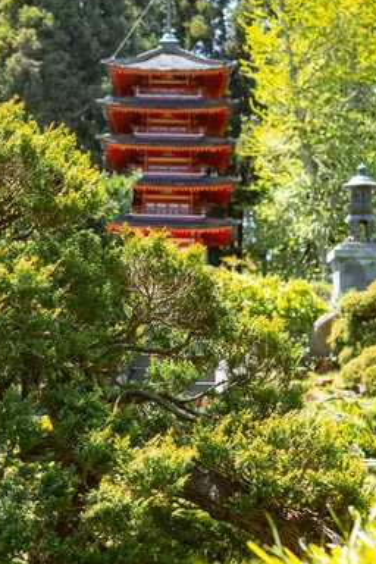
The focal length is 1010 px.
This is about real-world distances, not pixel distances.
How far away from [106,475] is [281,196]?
873 inches

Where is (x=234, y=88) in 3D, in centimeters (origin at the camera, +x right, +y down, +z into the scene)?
(172, -717, 3760)

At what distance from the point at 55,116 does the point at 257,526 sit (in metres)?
30.1

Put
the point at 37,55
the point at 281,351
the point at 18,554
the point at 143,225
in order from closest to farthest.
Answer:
the point at 18,554
the point at 281,351
the point at 143,225
the point at 37,55

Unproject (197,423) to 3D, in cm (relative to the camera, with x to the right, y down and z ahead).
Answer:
(8, 112, 797)

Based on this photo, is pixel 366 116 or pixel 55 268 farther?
pixel 366 116

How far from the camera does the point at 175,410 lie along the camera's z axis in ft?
28.1

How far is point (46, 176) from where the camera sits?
8.30m

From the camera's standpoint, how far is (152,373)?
29.5 feet

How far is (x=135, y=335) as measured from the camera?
8.79m

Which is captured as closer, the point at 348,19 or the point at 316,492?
the point at 316,492

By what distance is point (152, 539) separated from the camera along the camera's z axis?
23.8ft

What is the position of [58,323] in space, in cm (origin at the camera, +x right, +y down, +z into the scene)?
(-97, 31, 748)

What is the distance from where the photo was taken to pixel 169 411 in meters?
8.63

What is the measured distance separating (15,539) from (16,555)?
13.1 inches

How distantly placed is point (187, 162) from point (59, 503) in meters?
21.3

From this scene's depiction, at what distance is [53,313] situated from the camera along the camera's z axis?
749 centimetres

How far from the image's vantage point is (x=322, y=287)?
912 inches

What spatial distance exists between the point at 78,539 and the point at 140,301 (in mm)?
2188

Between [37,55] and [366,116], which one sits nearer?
[366,116]

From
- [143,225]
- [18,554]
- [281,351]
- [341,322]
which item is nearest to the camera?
[18,554]

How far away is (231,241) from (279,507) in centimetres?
2599

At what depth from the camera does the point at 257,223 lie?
3069cm
